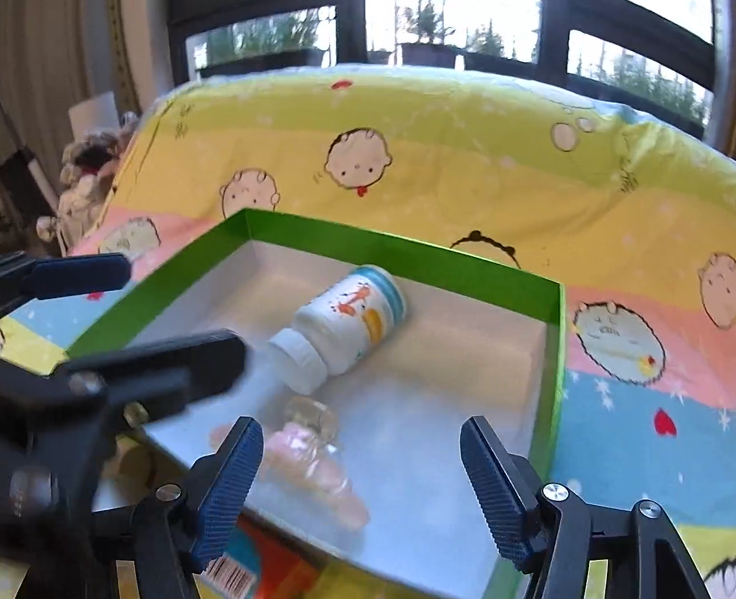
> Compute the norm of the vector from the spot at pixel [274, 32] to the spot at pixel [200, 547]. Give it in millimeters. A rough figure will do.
1290
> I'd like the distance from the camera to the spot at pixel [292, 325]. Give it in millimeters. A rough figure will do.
223
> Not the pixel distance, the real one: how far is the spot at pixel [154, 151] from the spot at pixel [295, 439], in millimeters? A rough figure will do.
486
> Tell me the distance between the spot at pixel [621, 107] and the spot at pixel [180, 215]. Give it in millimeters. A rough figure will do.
597
